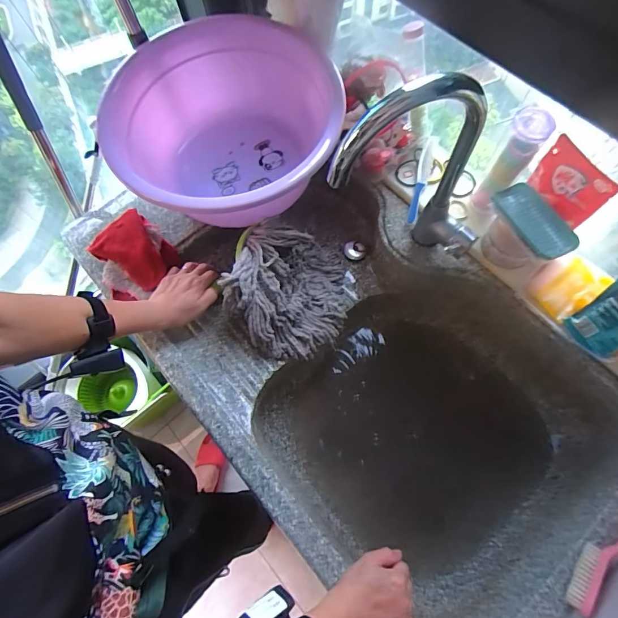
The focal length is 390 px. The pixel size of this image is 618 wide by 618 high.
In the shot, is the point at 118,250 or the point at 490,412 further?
the point at 490,412

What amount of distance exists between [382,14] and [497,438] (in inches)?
30.85

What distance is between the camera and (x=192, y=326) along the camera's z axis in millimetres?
686

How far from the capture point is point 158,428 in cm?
142.5

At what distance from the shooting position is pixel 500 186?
0.636m

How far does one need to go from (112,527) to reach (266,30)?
76.1cm

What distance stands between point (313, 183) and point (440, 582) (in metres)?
0.782

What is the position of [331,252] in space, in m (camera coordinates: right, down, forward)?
(0.046, -0.115, 0.789)

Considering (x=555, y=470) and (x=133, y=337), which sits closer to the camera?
(x=555, y=470)

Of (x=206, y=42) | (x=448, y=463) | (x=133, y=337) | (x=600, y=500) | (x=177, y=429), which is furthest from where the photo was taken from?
(x=177, y=429)

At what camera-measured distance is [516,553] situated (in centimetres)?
62.1

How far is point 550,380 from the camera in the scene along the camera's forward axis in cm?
71.2

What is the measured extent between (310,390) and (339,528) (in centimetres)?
25.3

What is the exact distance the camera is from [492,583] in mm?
606

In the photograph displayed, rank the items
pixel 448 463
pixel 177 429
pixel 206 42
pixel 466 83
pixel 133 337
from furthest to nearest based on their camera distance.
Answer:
pixel 177 429 → pixel 133 337 → pixel 448 463 → pixel 206 42 → pixel 466 83

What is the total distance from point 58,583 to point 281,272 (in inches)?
20.21

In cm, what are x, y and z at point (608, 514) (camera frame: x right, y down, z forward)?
(41.8, 28.7, 53.9)

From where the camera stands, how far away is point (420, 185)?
706mm

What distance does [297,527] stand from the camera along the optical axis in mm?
549

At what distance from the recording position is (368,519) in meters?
0.709

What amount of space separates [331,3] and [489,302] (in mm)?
575

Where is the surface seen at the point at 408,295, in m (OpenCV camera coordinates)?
(0.200, -0.028, 0.773)

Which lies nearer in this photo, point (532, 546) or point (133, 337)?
point (532, 546)
